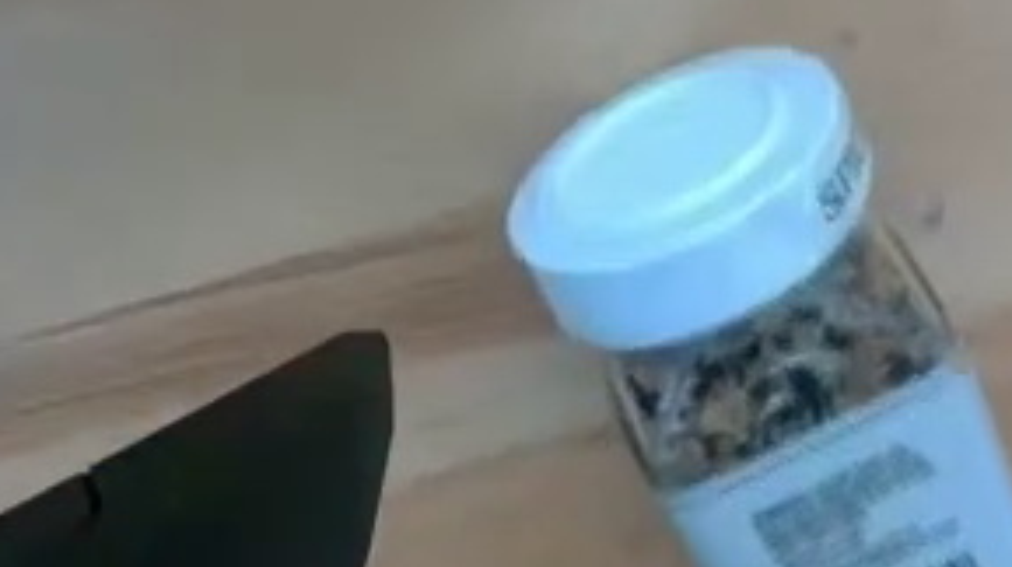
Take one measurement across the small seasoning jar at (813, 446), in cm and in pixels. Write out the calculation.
Real size ≈ 4.1 cm
Edge pixels: (669, 513), (971, 373)
Size in the image = √((971 - 669)² + (513 - 373)²) = 333 px
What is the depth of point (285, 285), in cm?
16.5
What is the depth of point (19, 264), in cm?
15.7
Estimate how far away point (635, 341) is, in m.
0.129
